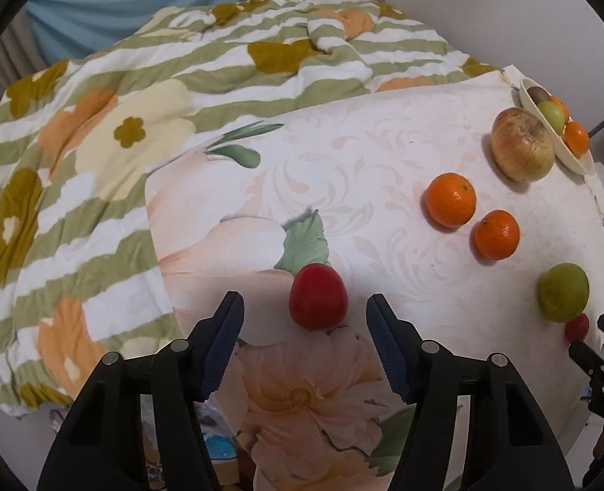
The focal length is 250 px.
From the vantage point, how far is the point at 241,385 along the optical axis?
0.397 ft

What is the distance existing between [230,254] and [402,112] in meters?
0.190

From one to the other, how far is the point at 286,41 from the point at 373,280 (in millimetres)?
676

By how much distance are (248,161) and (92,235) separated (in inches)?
14.95

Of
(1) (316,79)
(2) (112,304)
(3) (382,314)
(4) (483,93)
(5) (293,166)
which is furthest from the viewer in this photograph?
(1) (316,79)

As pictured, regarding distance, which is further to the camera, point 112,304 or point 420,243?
point 112,304

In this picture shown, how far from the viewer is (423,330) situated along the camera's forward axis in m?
0.136

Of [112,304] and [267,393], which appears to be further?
[112,304]

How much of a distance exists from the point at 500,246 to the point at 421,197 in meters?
0.068

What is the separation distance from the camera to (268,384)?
0.123 meters

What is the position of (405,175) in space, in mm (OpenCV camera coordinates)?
(77, -51, 170)

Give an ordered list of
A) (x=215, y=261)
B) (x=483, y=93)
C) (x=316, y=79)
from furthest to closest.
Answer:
(x=316, y=79) → (x=483, y=93) → (x=215, y=261)

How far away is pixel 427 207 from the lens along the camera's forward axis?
153 mm

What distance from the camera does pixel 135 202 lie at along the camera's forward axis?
0.357m

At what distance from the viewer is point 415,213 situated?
0.527 feet

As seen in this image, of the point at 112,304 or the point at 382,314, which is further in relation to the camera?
the point at 112,304

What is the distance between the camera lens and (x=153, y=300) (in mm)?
307

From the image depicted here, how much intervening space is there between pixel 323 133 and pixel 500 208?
0.543 ft

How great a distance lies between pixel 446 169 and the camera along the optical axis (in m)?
0.175

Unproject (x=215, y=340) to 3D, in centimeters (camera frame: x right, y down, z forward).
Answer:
(-3.0, 3.3, 8.0)

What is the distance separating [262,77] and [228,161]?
16.34 inches

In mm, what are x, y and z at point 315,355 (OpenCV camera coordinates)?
(7, 61, 130)

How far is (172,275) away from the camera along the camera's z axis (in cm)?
13.7
